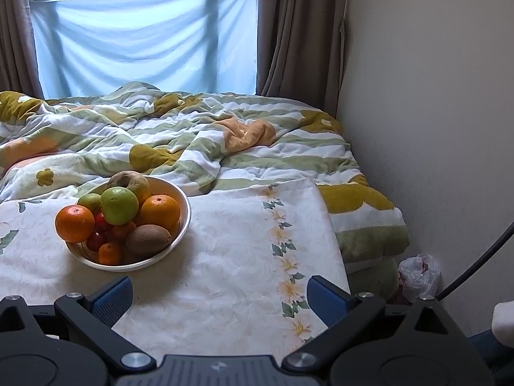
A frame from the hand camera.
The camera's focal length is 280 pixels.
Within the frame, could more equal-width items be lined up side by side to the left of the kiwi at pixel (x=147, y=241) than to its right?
no
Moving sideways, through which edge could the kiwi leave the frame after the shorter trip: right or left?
left
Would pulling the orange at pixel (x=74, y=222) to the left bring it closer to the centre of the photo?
no
